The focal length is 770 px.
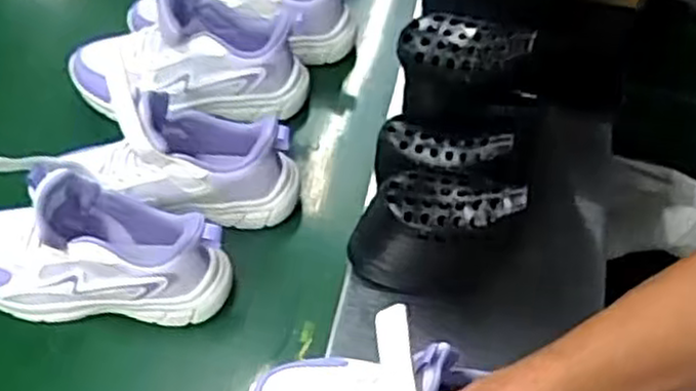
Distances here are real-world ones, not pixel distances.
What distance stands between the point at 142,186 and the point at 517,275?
14.01 inches

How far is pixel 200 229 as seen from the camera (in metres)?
0.646

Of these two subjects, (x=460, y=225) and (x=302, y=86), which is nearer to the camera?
(x=460, y=225)

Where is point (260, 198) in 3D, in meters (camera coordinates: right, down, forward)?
(-0.085, 0.005, 0.747)

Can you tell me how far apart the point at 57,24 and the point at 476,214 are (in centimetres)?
66.2

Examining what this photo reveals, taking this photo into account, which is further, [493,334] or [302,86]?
[302,86]

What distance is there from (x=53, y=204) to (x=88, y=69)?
23.9cm

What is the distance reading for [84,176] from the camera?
65.3 cm

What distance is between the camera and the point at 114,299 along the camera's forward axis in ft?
2.235

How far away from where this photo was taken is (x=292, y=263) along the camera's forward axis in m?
0.746

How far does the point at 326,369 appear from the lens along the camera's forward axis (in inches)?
23.47

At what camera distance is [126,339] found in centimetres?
69.5

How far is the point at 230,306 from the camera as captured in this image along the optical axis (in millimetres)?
709

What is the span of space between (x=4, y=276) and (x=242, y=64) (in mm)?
314

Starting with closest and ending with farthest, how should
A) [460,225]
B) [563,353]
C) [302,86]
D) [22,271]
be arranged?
[563,353] < [460,225] < [22,271] < [302,86]

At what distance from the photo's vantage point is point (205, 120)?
0.744m

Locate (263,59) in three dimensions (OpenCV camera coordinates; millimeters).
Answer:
(-88, -139, 811)

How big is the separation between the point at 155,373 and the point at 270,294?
12.7 centimetres

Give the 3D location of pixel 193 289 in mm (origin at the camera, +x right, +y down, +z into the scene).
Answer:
(-138, 86, 677)

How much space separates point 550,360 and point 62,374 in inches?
18.48

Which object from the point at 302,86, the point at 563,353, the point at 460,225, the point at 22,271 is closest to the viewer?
the point at 563,353

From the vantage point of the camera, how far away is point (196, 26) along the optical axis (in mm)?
836
